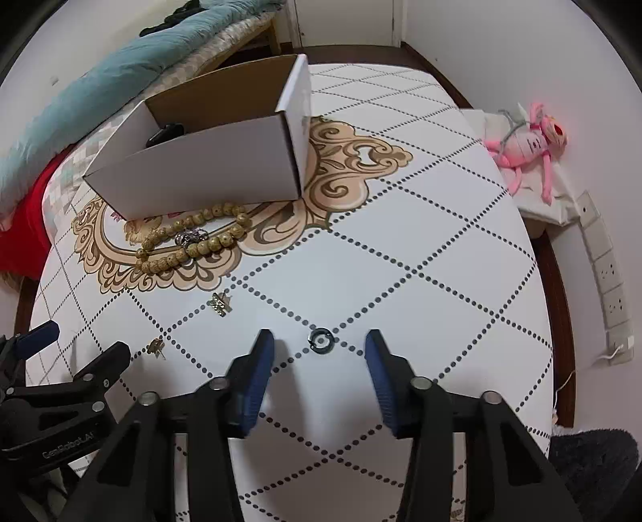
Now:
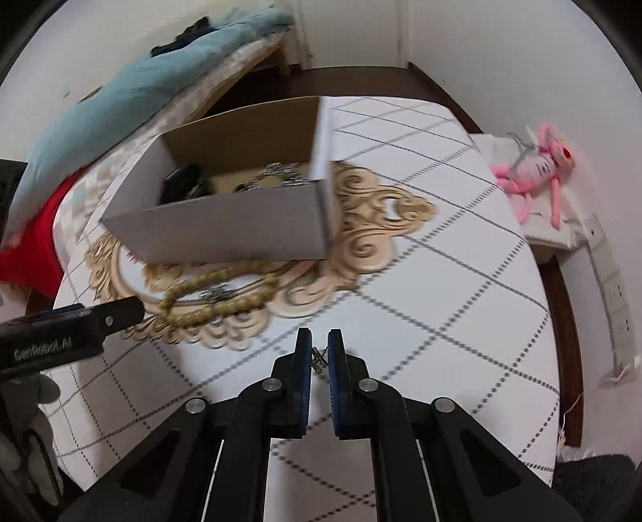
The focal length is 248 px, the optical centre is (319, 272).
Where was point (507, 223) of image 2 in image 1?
[488, 173]
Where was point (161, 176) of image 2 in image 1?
[145, 138]
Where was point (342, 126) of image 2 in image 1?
[323, 88]
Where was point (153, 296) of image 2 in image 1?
[131, 248]
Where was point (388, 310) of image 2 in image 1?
[359, 246]
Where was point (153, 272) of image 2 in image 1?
[133, 226]
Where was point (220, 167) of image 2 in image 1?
[202, 127]
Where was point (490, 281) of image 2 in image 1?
[470, 224]
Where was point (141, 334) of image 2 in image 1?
[118, 286]
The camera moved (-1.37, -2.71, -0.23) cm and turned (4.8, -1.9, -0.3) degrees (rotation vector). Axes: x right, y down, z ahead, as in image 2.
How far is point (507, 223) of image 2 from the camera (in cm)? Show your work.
Same point in image 1: (488, 173)
Lens distortion: too large to triangulate
Depth by eye ~ 17.2 cm
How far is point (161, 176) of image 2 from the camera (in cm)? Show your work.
Same point in image 1: (145, 138)
Lens distortion: too large to triangulate
Depth by eye ~ 20.2 cm
